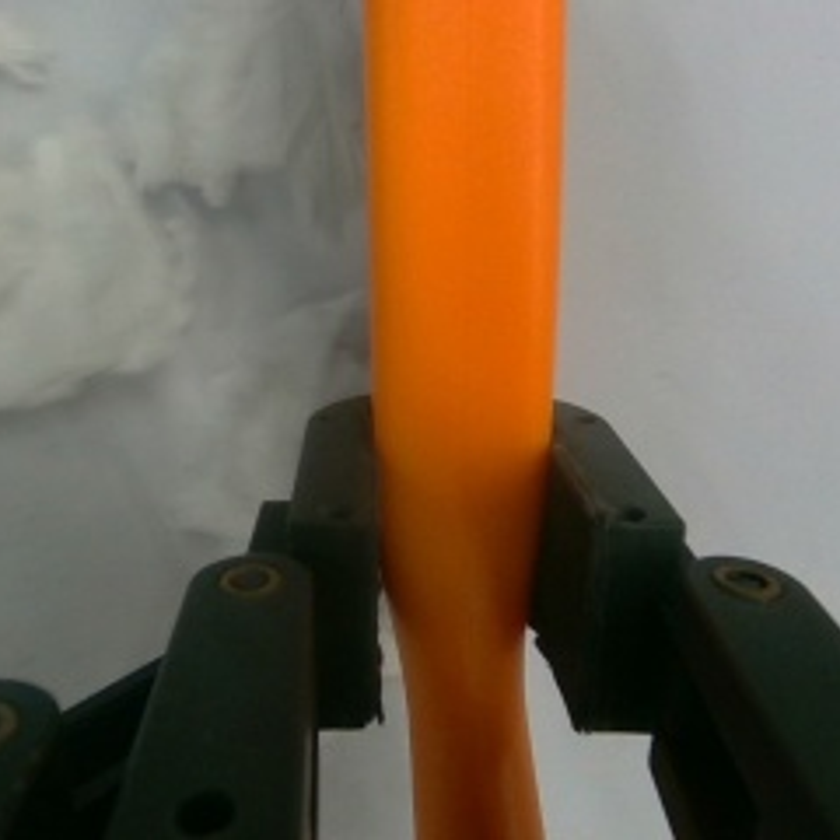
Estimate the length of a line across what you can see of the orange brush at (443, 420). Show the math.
True size: about 2.1 cm
Edge pixels: (372, 420), (551, 420)
Size in pixels = 551 - 372 = 179 px
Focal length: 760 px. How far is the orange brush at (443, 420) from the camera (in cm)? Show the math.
Depth = focal length * true size / size in pixels = 760 * 2.1 / 179 = 8.9 cm
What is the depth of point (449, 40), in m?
0.078
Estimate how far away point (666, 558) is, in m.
0.075
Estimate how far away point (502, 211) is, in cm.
8.2
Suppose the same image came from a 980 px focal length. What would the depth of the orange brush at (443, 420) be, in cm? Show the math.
Depth = focal length * true size / size in pixels = 980 * 2.1 / 179 = 11.5 cm
